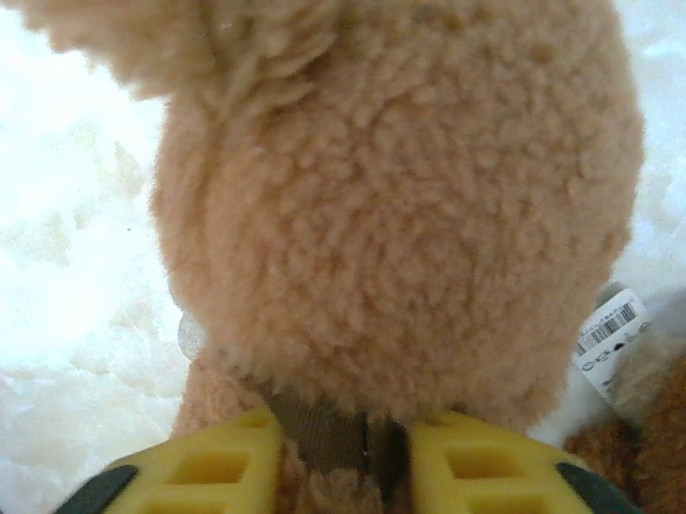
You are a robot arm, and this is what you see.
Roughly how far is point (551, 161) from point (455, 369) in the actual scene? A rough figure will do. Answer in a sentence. I'd say 37 mm.
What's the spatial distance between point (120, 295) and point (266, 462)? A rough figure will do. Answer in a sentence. It comes to 142 mm.
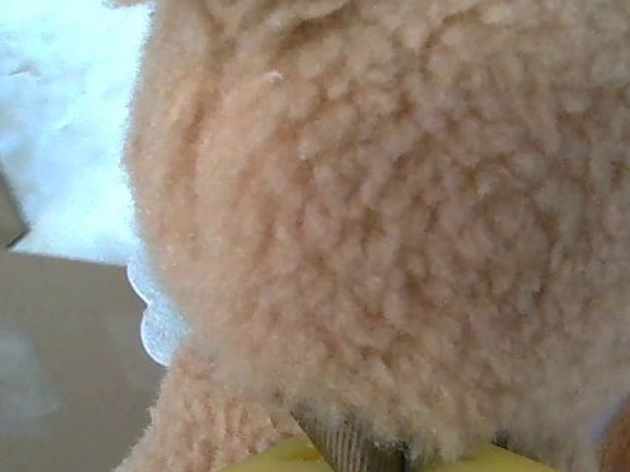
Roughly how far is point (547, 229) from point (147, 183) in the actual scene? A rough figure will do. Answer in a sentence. I'd say 46 mm.
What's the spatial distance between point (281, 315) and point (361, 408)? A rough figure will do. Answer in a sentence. It comes to 14 mm.
